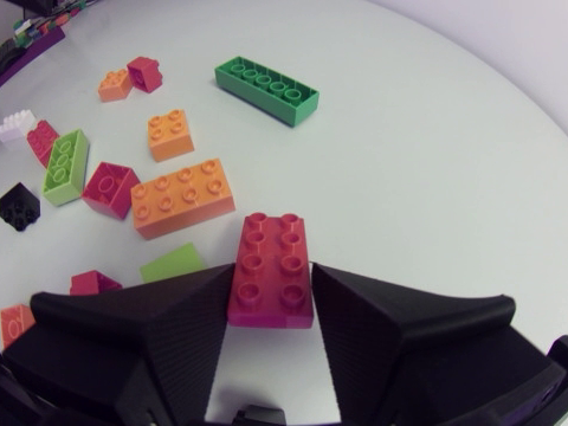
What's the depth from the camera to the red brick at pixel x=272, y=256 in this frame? 4.5 in
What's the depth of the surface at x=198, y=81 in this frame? 9.5 in
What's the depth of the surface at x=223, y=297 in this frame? 3.4 in
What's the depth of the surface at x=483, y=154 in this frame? 8.4 in
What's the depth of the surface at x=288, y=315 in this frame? 3.6 in
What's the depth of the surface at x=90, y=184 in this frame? 6.0 in
